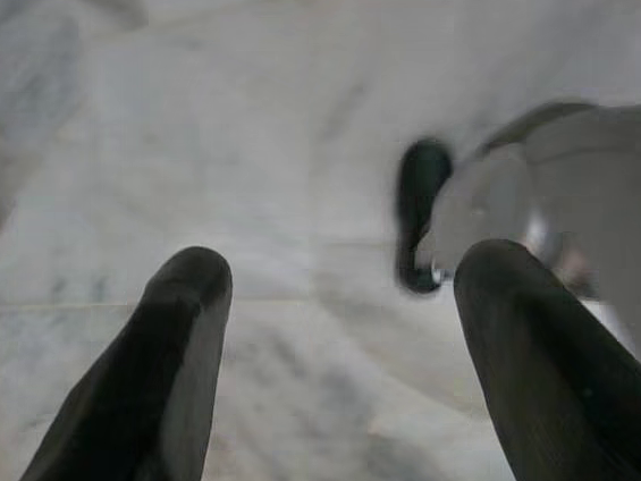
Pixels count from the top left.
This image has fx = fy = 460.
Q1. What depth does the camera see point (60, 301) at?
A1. roughly 69.3 centimetres

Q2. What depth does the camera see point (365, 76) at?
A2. roughly 55.3 centimetres

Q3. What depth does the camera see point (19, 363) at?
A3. roughly 72.9 centimetres

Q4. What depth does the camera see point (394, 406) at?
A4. roughly 64.0 centimetres

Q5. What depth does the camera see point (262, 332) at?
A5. roughly 63.4 centimetres

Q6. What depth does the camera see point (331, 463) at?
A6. roughly 68.0 centimetres

